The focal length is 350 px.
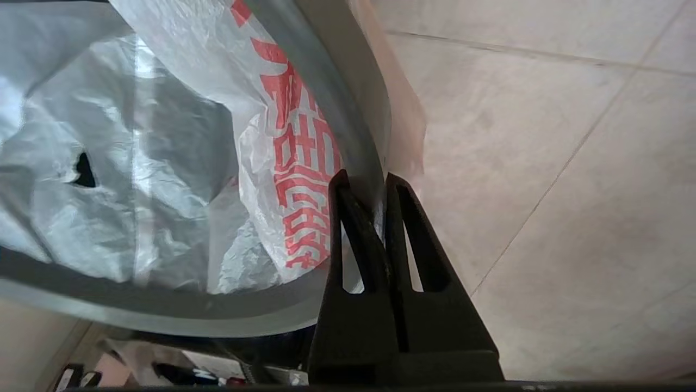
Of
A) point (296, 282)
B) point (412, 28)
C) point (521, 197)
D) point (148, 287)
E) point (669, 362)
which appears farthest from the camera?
point (669, 362)

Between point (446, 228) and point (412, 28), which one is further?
point (446, 228)

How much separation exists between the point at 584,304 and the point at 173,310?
72.1 cm

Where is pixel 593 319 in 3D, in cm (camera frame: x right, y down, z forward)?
(48.2, 24.0, 68.9)

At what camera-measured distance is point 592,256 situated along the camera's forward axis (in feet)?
1.81

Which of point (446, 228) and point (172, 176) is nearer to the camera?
point (172, 176)

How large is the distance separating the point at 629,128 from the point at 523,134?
0.354ft

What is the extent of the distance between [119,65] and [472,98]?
0.33 m

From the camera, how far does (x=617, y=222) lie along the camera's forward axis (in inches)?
19.27

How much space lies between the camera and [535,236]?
0.54 metres

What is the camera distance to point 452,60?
1.164 ft

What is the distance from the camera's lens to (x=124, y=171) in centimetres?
19.3

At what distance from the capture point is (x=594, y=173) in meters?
0.43

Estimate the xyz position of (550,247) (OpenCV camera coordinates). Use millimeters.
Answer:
(317, 78, 553)

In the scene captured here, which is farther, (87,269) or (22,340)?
(22,340)

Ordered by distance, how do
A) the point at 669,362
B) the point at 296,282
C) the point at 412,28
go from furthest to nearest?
the point at 669,362 > the point at 412,28 > the point at 296,282

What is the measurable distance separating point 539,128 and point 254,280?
0.36 meters

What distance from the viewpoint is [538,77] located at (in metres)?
0.35

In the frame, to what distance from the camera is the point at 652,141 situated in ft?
1.27

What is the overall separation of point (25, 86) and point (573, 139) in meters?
0.48

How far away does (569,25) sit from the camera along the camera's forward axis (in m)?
0.31

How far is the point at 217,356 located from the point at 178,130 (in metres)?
0.33

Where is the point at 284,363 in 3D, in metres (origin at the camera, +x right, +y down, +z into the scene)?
(-0.079, 0.200, 0.422)
